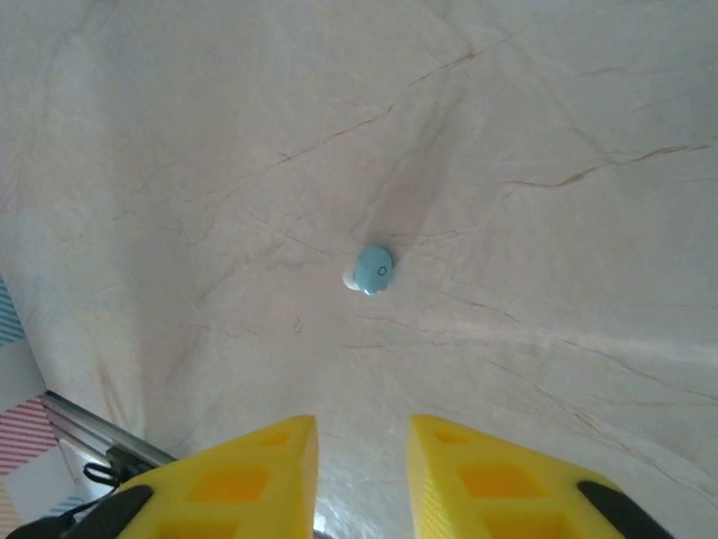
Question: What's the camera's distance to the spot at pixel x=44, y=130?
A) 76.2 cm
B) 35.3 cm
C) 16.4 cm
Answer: B

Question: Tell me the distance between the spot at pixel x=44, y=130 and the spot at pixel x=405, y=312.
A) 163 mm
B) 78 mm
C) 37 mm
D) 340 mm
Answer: D

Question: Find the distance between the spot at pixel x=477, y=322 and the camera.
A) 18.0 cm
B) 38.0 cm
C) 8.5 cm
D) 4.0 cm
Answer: A

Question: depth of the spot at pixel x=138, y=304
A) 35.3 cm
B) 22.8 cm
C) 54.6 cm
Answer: A

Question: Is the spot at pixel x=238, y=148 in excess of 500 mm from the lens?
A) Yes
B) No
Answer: B

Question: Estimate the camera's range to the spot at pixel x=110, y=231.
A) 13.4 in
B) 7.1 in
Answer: A

